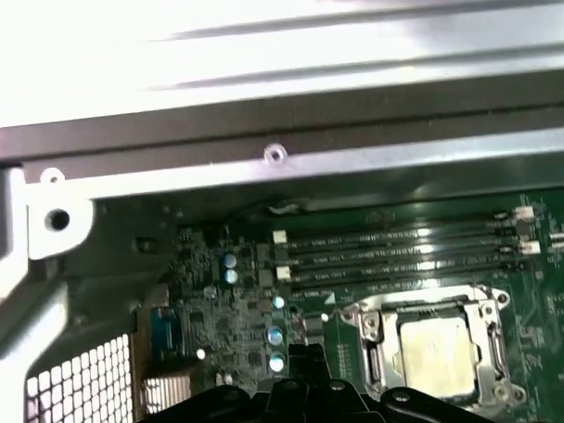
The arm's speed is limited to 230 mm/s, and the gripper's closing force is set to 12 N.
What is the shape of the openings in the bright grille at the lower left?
The openings are roughly square.
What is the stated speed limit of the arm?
230 mm/s
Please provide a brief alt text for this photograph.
Gripper above a motherboard inside a metal case
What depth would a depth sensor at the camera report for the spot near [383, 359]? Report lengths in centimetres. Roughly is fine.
21 centimetres
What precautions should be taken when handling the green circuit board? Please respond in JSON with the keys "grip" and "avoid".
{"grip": "hold it by the edges", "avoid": "static discharge, bending, and pressure on the components"}
